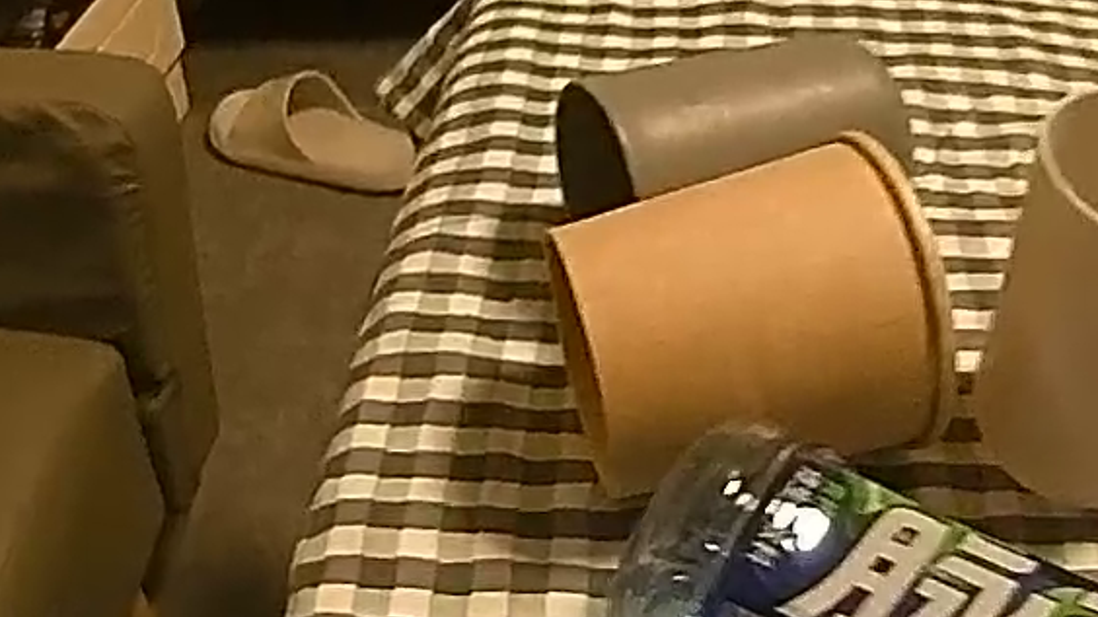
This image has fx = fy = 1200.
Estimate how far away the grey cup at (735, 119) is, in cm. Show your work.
Real span ≈ 11.2 cm
Opposite edges: (556, 147), (900, 95)
Span in the image = √((900 - 556)² + (147 - 95)²) = 348 px
Depth = focal length × real span / span in the image = 1200 × 11.2 / 348 = 38.6 cm
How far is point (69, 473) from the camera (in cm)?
63.0
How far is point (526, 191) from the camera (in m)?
0.422
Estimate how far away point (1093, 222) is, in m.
0.257
